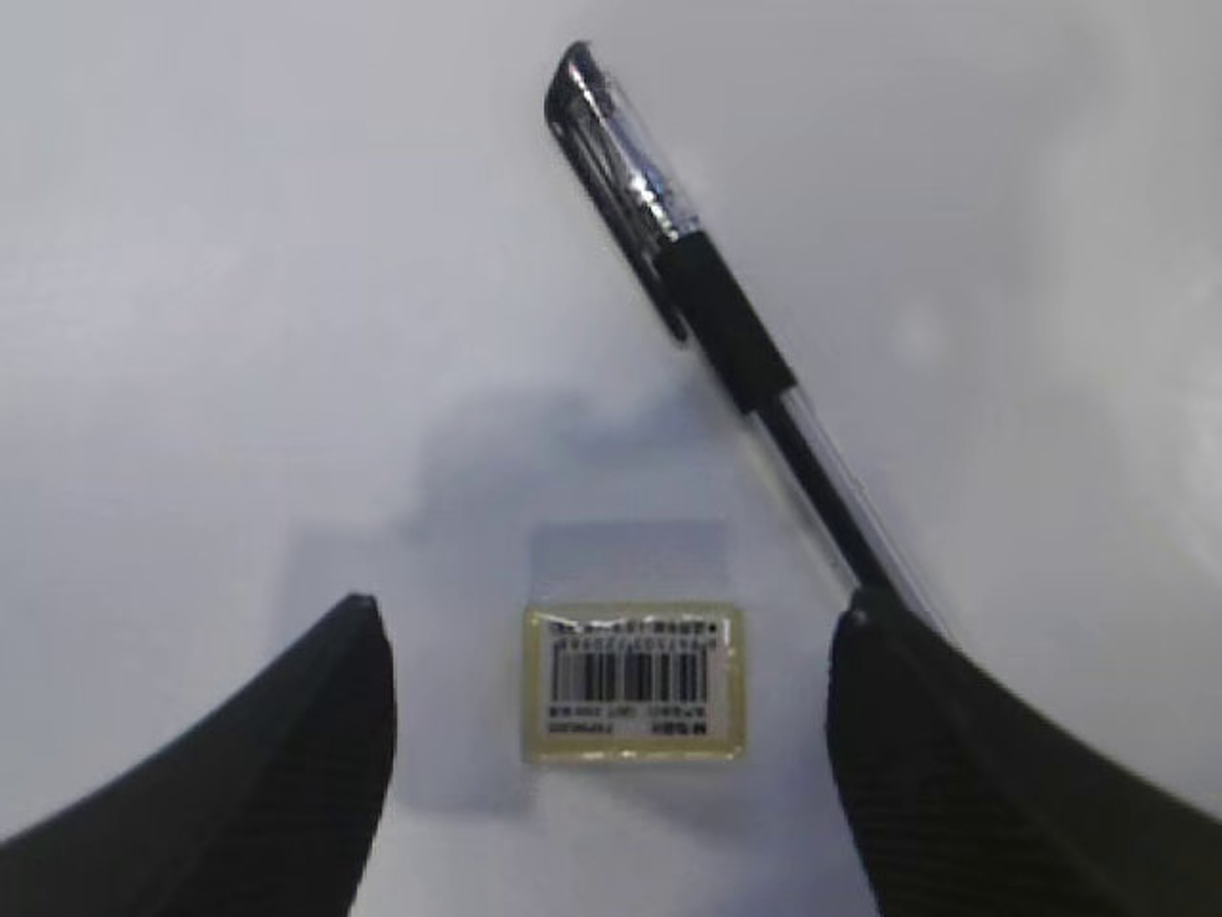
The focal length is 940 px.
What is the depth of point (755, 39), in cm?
16.6
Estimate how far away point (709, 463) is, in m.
0.152
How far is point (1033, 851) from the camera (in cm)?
6.8
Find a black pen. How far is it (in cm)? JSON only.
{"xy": [652, 218], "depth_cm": 15.5}
